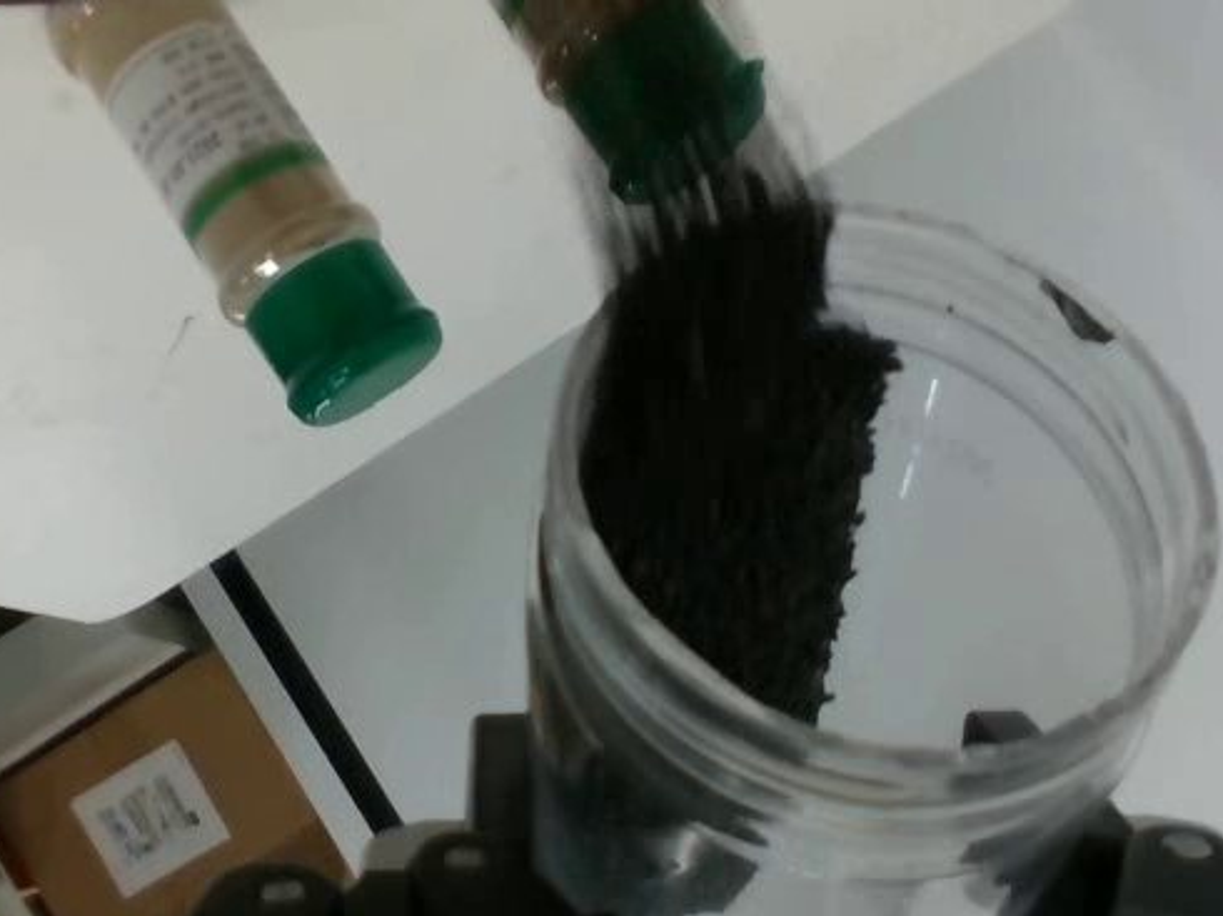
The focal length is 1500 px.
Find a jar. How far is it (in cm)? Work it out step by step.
Pixel: (288, 248)
Edge pixels: (180, 225), (312, 140)
Size in the image = √((312 − 180)² + (225 − 140)²) = 157 px
Real size ≈ 3.2 cm
Depth = focal length × real size / size in the image = 1500 × 3.2 / 157 = 30.6 cm
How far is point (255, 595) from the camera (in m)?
0.88
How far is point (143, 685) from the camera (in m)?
1.25
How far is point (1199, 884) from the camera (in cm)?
13.9
